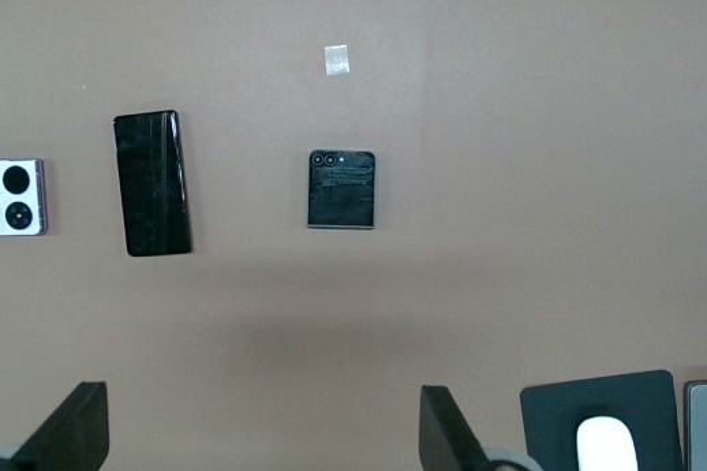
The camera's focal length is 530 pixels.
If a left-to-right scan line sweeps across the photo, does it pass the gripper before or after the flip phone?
before
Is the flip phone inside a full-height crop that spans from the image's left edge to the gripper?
no
